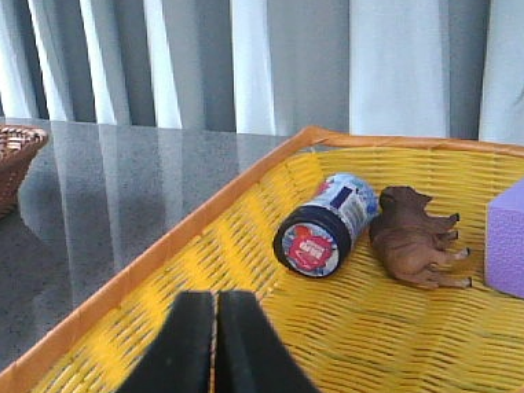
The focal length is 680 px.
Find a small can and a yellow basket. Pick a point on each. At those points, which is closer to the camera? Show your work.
Small can: at (315, 239), depth ≈ 44.6 cm
Yellow basket: at (406, 359), depth ≈ 38.5 cm
Comparison: 38.5 < 44.6
Closer: yellow basket
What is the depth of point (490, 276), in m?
0.440
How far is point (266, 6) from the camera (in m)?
0.732
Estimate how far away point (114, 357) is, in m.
0.326
